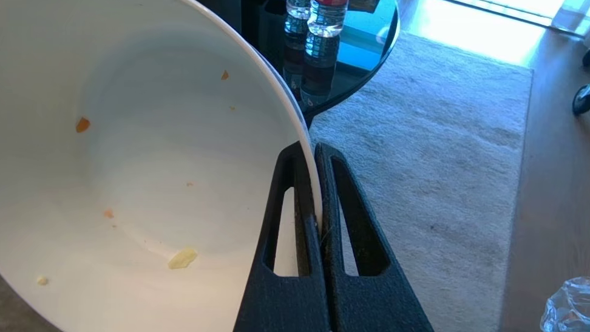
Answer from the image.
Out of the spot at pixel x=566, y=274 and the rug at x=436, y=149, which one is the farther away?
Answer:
The rug at x=436, y=149
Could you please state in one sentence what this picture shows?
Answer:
The picture shows a black gripper grasping the edge of a white dish with bits of food on it, above a room floor with a greyish rug and beside a dark round table.
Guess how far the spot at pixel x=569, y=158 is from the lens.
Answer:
Approx. 1.226 m
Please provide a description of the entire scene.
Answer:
A black gripper holds the rim of a large white dish, which has a few small orange and yellowish food remnants on its inner surface. Beyond it are a glossy dark round table with clear bottles on it and a greyish rug lying on the floor. Bright light enters from the upper right, and a piece of clear, crinkled plastic is visible at the lower right.
